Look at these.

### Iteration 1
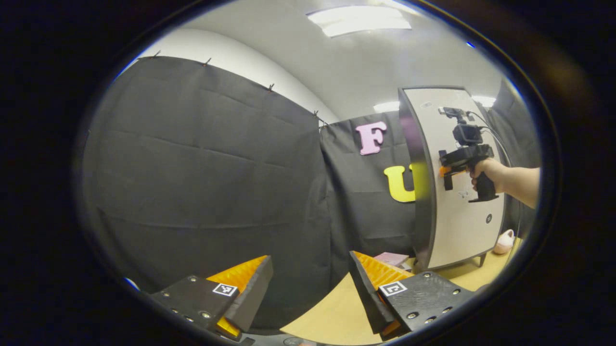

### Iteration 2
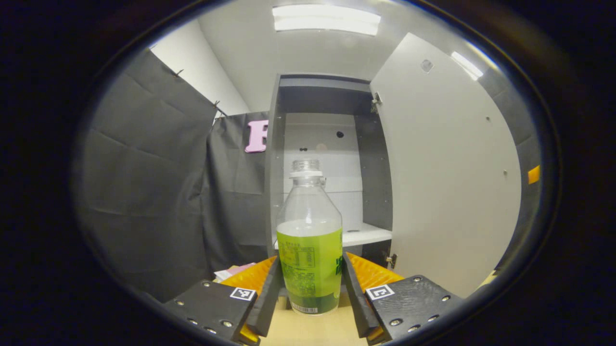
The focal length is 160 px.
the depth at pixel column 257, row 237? About 90.2 cm from the camera.
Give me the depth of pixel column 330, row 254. Looks like 10.5 cm.
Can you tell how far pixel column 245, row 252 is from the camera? That's 86.4 cm.
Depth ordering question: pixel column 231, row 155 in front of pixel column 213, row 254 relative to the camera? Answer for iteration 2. No.
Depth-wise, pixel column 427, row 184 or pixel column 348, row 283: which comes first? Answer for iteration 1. Pixel column 427, row 184.
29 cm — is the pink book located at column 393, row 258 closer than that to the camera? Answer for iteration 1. No.
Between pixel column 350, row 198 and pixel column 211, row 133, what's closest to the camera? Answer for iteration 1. pixel column 211, row 133
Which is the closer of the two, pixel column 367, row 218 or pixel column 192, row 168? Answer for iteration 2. Pixel column 367, row 218 is closer.
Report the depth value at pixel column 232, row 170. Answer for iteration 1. It's about 68.4 cm away.
